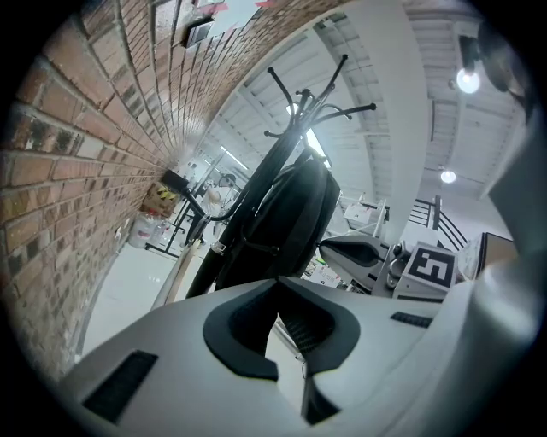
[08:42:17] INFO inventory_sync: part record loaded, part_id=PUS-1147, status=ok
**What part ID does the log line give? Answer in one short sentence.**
The part ID is PUS-1147.

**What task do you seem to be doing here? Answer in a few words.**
Handling a black item on a coat rack

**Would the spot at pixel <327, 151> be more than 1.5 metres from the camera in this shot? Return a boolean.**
True

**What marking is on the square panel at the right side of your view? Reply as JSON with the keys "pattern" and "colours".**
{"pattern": "blocky square marker", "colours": ["black", "white"]}

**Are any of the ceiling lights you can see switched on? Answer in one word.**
Yes

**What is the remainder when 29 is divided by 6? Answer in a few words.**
The remainder is 5

